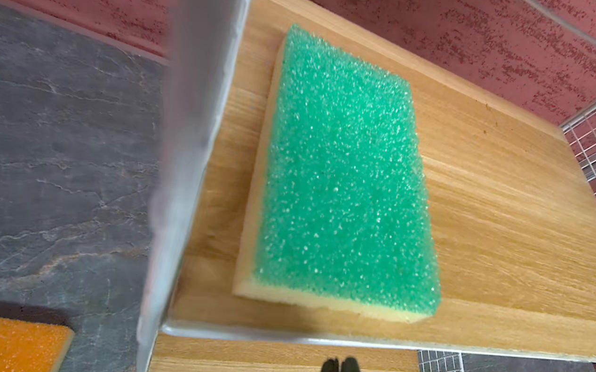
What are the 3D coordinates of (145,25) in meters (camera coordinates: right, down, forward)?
(-0.197, -0.199, 0.457)

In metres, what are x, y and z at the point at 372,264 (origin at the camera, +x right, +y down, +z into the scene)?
(0.026, 0.025, 0.105)

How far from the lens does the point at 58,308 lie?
0.295 meters

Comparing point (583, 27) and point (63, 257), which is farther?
point (583, 27)

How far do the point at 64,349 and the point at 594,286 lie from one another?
38.2cm

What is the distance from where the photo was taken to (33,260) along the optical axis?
1.003ft

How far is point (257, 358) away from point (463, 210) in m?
0.242

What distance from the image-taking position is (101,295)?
0.309m

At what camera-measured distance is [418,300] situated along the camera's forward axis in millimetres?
104

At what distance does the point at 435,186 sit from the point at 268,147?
99mm

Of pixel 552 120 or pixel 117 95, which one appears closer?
pixel 117 95

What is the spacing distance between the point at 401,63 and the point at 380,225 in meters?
0.148

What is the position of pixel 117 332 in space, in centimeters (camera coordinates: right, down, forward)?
(-15.5, 12.1, 29.9)

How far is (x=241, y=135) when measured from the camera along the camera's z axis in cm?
13.6

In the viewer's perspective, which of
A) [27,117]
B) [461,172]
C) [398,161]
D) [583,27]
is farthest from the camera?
[583,27]

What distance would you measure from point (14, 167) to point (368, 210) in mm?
367

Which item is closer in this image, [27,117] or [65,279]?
[65,279]

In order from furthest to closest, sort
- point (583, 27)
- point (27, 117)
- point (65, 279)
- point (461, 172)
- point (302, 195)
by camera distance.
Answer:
point (583, 27) → point (27, 117) → point (65, 279) → point (461, 172) → point (302, 195)

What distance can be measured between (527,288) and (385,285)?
104 millimetres

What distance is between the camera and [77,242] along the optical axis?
324 millimetres

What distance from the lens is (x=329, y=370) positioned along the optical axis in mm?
85

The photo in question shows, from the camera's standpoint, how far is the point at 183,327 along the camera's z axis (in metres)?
0.096

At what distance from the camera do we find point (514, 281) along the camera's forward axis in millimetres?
150
